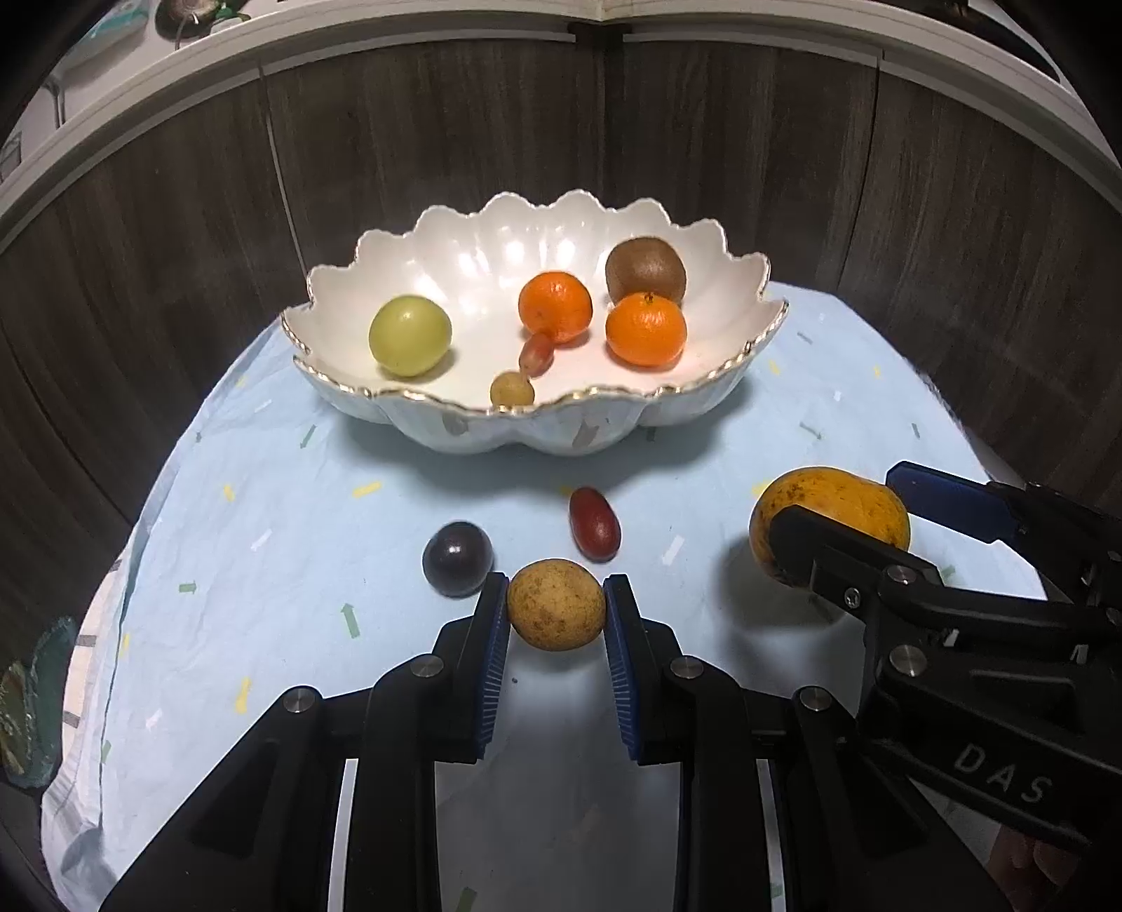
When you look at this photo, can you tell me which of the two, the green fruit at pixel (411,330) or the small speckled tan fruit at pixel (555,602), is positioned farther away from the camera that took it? The green fruit
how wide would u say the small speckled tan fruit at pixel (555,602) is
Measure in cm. 2.5 cm
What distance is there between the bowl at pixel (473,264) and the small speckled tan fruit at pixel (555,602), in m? 0.297 m
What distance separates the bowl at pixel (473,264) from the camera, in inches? 12.3 in
